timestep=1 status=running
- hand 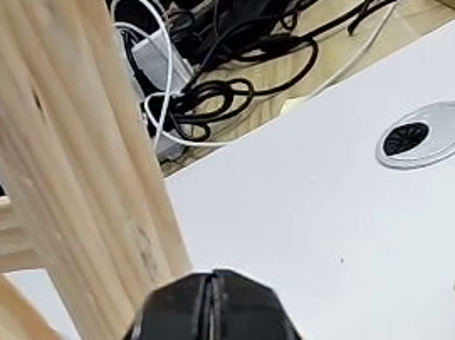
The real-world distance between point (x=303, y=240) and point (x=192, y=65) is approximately 43.7 centimetres.
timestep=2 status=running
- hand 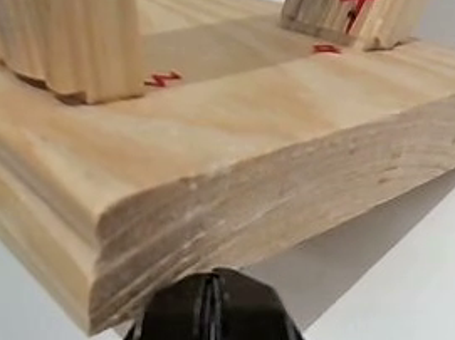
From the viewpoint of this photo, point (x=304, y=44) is 16.8 centimetres away.
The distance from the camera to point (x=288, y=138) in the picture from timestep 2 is 10.6 centimetres.
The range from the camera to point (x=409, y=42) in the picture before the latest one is 42.9 centimetres.
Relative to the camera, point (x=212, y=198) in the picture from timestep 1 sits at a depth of 38.3 centimetres.
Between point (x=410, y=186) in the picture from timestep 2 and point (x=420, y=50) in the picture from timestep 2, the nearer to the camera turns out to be point (x=410, y=186) in the picture from timestep 2.
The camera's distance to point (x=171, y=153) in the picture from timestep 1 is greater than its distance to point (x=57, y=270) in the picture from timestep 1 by 37.5 centimetres.
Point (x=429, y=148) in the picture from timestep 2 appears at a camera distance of 13.8 centimetres.
